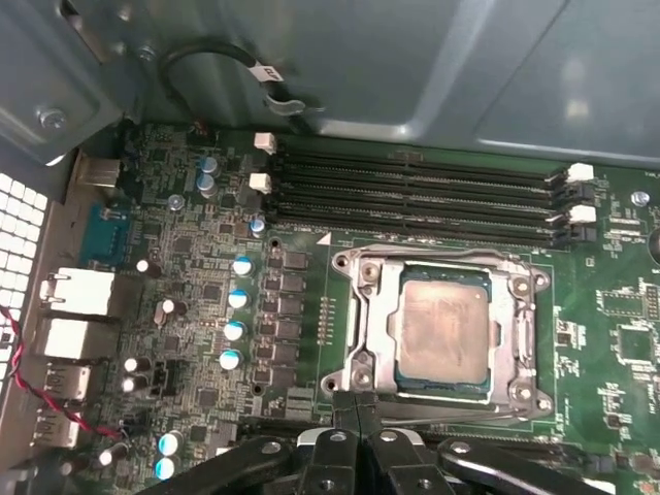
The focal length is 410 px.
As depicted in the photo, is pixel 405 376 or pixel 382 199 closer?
pixel 405 376

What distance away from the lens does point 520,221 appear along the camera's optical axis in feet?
0.642

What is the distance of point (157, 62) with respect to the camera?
15.8cm

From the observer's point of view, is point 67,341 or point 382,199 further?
point 382,199

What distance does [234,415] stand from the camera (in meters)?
0.176

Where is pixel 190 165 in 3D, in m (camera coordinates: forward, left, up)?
(0.201, 0.067, 0.043)

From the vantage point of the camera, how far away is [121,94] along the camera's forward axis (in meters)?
0.151

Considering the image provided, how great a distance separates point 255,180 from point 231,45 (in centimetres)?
5.4

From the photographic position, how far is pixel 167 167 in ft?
0.656

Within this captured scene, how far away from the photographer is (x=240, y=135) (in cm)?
20.4

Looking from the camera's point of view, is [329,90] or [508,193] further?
[508,193]

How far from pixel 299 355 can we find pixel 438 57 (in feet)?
0.439

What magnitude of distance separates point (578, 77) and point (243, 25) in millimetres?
124

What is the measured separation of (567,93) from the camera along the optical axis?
6.27 inches

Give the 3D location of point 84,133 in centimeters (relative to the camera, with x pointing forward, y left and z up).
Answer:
(14.8, 8.9, 4.3)

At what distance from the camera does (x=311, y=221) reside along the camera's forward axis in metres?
0.195

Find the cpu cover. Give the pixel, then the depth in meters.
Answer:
(375, 310), 0.182 meters
